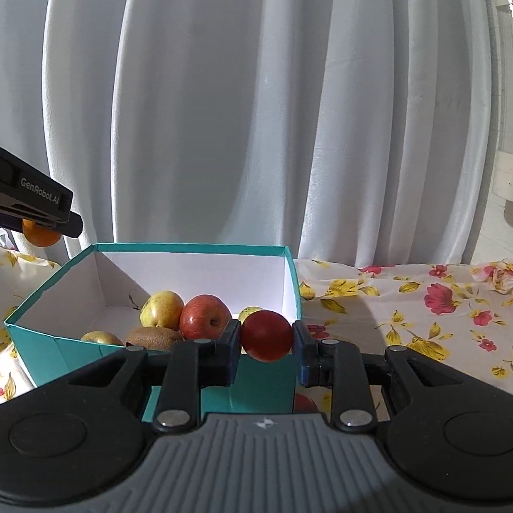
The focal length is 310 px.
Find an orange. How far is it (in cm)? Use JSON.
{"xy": [40, 235], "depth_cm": 17.6}
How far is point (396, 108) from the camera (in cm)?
47.0
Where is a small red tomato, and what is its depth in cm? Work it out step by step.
Position in the image: (266, 335)
Opposite edges: (267, 310), (267, 362)
Size in the image = 362 - 310 = 52 px
Real size ≈ 2.3 cm
Distance = focal length * real size / size in the image = 310 * 2.3 / 52 = 13.7 cm
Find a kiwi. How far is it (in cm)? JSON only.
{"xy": [155, 338], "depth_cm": 32.8}
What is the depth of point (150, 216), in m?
0.512
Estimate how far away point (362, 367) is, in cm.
7.8
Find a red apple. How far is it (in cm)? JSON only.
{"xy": [203, 316], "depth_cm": 35.3}
